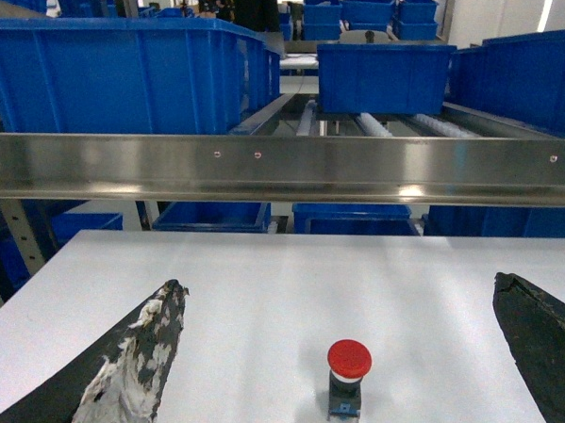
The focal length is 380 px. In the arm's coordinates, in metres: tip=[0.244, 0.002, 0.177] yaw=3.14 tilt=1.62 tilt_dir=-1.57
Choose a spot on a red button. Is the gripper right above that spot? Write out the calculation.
Red button: at (349, 362)
Spot straight below the gripper: below the image
Gap right in the image ≈ 0.027 m
Gap up in the image ≈ 0.147 m
Image right, in the arm's axes = (cos(yaw), sin(yaw)) = (cos(3.14), sin(3.14)) = (-1.000, 0.002)
Image up, in the arm's axes = (-sin(yaw), cos(yaw)) = (-0.002, -1.000)
Move = gap right × image right + gap up × image up = 0.027 × (-1.000, 0.002) + 0.147 × (-0.002, -1.000) = (-0.027, -0.147) m
Target = tip + move = (0.244, 0.002) + (-0.027, -0.147) = (0.217, -0.145) m
Distance to move = √((-0.027)² + (-0.147)²) = 0.149 m
Lined up (within 0.02 m)? 0.149 ≥ 0.02, so no
